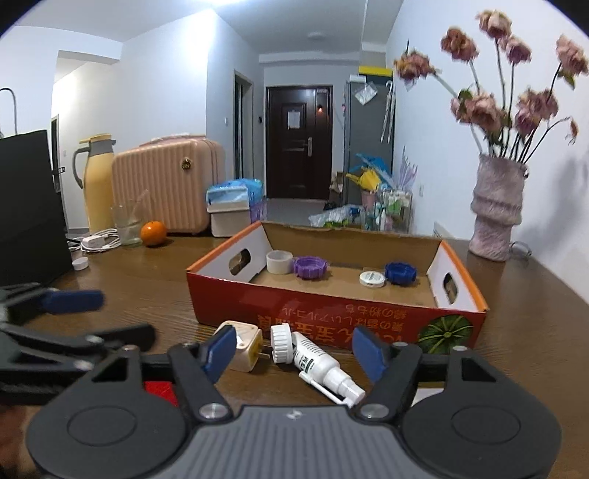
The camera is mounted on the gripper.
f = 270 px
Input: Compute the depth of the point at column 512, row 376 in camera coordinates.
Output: 217 millimetres
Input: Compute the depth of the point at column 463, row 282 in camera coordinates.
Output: 291 millimetres
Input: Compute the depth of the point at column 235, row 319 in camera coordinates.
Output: 303 millimetres
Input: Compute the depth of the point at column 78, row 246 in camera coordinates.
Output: 589 millimetres
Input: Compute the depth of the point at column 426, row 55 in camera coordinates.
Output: 1308 millimetres
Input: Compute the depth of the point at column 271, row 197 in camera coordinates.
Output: 4963 millimetres
